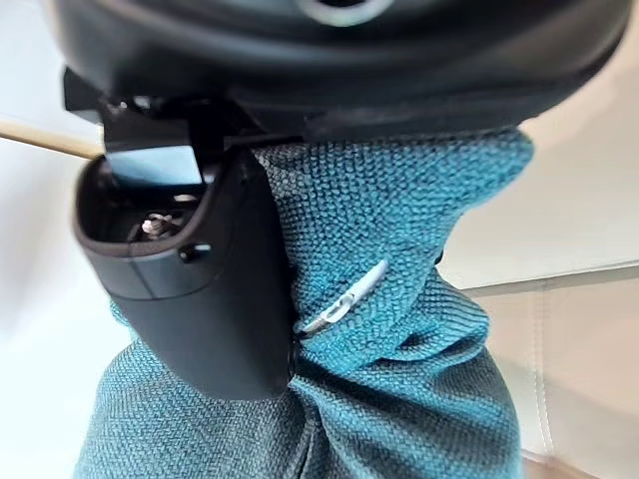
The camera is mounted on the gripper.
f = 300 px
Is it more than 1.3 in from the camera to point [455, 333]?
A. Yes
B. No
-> A
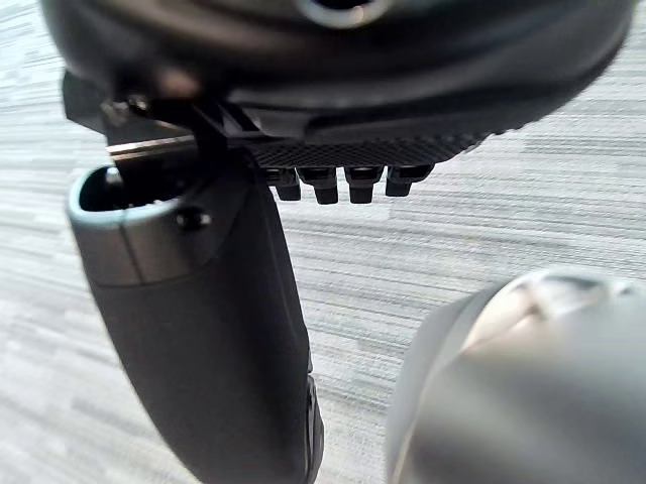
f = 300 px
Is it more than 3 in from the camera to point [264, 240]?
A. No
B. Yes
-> A
